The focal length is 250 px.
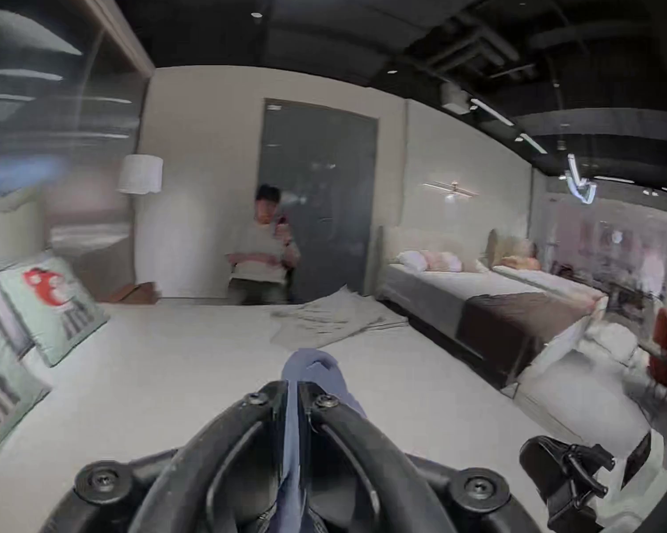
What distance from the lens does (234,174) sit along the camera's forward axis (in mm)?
2399

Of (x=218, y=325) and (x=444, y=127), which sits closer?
(x=218, y=325)

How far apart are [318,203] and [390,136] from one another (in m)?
1.347

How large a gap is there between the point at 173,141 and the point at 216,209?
0.925m

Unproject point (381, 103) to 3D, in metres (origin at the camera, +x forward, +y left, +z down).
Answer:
(2.836, -0.687, -2.122)

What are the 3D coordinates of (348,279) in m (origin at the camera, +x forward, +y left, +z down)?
(3.189, -0.198, 0.161)

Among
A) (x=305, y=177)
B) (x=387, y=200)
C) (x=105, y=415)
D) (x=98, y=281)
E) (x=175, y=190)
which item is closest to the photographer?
(x=105, y=415)

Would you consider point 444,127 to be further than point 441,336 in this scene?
Yes

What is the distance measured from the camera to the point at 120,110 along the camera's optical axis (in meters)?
1.424

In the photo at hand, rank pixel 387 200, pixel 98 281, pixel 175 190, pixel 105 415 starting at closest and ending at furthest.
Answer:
1. pixel 105 415
2. pixel 98 281
3. pixel 175 190
4. pixel 387 200

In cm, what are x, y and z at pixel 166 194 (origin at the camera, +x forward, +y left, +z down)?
(214.6, 169.9, -77.4)

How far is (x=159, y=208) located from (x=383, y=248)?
258.4 cm

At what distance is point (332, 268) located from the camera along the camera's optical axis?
306.7 centimetres

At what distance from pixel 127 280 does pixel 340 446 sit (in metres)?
2.741

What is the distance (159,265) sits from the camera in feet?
7.333

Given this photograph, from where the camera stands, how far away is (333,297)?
50.93 inches

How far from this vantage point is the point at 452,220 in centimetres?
355.2

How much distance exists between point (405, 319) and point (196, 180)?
236.1cm

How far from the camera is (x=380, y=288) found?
10.230 feet

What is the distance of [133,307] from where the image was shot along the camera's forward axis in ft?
3.124

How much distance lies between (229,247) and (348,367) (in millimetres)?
1319

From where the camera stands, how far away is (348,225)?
3018mm

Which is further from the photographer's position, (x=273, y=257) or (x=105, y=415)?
(x=273, y=257)
